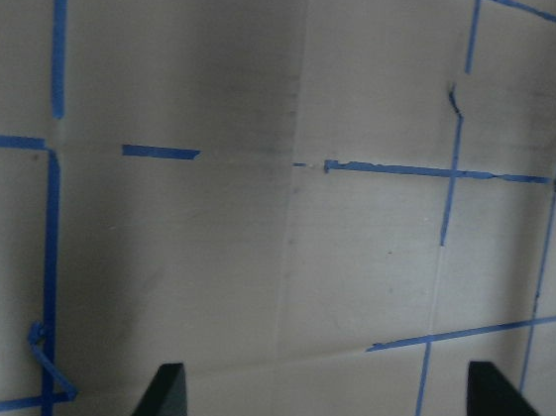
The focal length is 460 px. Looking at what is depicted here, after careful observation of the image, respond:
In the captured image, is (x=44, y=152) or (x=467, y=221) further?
(x=467, y=221)

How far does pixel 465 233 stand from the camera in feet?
2.157

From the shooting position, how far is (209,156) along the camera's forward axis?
47.2cm

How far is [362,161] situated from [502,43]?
284 mm

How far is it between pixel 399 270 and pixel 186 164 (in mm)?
323

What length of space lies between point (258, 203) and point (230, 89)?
0.409ft

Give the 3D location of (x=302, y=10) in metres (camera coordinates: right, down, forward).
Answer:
(0.027, -0.213, 0.489)

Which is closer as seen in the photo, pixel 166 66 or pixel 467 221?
pixel 166 66

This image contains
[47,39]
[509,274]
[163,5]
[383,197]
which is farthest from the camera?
[509,274]

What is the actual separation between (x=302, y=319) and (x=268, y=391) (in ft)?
0.311

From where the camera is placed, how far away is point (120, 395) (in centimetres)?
47.4

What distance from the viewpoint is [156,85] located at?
437 millimetres

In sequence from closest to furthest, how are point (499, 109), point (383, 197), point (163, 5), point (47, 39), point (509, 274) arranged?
point (47, 39), point (163, 5), point (383, 197), point (499, 109), point (509, 274)

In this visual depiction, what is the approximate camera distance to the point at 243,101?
1.566ft

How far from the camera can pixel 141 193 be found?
0.449m

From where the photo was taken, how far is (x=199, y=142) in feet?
1.525

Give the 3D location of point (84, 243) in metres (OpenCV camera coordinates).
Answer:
(-0.180, 0.033, 0.434)

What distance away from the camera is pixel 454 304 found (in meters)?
0.672

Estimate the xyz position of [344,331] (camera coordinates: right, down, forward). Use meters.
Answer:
(0.085, 0.159, 0.589)

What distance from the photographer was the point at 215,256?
1.619ft

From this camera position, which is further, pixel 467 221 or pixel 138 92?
pixel 467 221

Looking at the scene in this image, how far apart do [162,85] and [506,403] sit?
401 mm

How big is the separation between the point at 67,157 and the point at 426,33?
43.9 centimetres
